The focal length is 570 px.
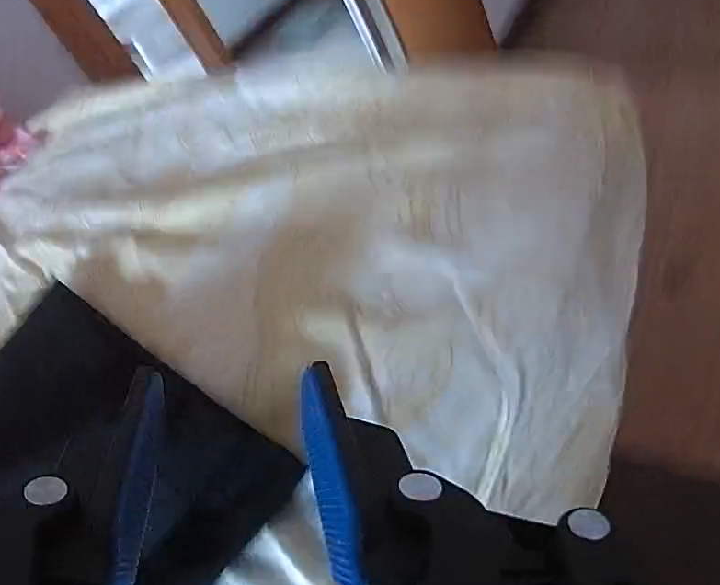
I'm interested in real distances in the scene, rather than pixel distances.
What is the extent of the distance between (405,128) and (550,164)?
6.6 centimetres

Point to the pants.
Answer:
(161, 432)

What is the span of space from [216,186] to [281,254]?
0.067 meters

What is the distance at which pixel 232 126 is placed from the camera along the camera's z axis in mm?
282

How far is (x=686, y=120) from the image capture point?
114.1 cm

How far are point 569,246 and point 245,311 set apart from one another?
108 mm

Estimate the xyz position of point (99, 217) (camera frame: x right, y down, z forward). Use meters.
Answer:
(-0.134, -0.038, 0.270)

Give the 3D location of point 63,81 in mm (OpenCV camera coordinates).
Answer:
(-355, -258, 591)

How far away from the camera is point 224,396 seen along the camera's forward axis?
0.171 m

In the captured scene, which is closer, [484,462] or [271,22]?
[484,462]

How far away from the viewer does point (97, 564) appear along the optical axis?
6.5 centimetres

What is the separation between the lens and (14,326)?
0.757 feet

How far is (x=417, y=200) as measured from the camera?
19.5 centimetres

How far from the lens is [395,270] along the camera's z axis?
0.585ft

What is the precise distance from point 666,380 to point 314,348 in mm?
849

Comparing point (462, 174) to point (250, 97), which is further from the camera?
point (250, 97)

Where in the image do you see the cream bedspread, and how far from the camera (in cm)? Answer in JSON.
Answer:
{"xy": [418, 230], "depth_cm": 18.6}

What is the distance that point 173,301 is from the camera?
0.209 metres

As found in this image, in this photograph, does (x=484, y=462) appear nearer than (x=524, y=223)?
Yes
